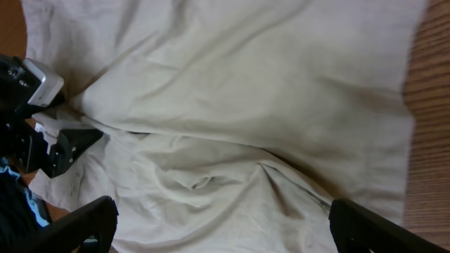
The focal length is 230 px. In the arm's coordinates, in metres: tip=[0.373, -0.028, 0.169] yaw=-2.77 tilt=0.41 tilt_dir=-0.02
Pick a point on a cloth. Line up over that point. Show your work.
Cloth: at (256, 81)
Where the gripper would land: (283, 116)
Error right in the picture ≈ -0.032 m
Error up in the picture ≈ 0.037 m
Picture right, in the arm's axes = (cos(yaw), sin(yaw)) = (cos(-2.77), sin(-2.77)) = (-0.932, -0.363)
Picture up, in the arm's axes = (-sin(yaw), cos(yaw)) = (0.363, -0.932)
Move = error right × picture right + error up × picture up = -0.032 × (-0.932, -0.363) + 0.037 × (0.363, -0.932) = (0.043, -0.023) m
Goal = tip + move = (0.373, -0.028) + (0.043, -0.023) = (0.416, -0.051) m
Distance to move = √(0.043² + (-0.023)²) = 0.049 m
Lined up before the move (within 0.02 m)? 0.049 ≥ 0.02, so no
